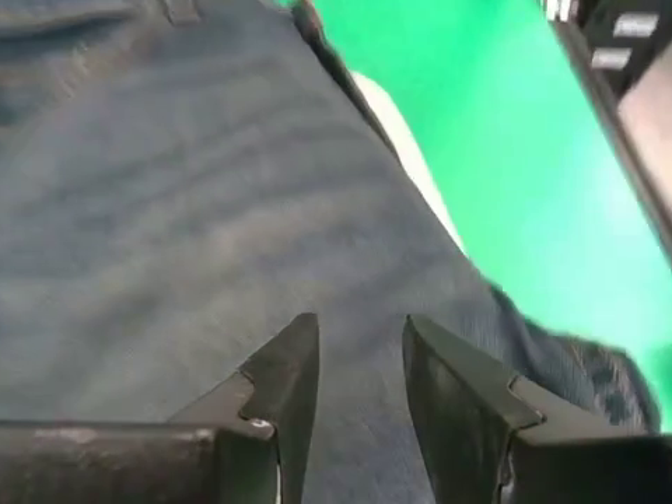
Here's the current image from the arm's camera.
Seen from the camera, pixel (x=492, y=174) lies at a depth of 302mm.
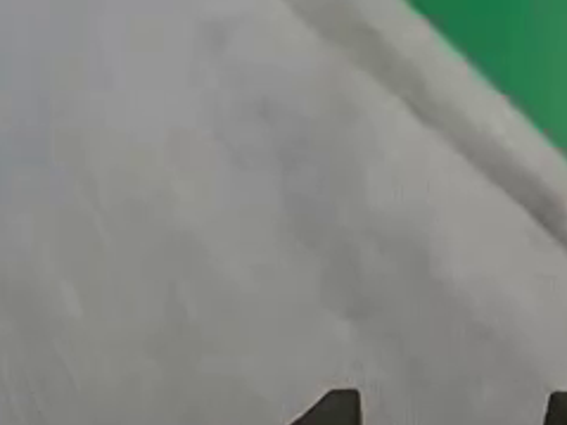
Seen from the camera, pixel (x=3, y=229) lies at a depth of 191mm.
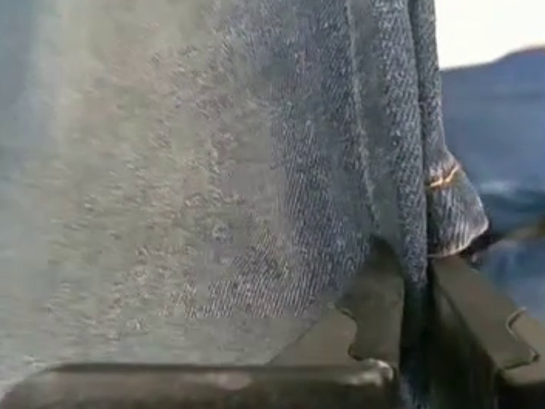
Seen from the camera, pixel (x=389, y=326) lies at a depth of 67mm.
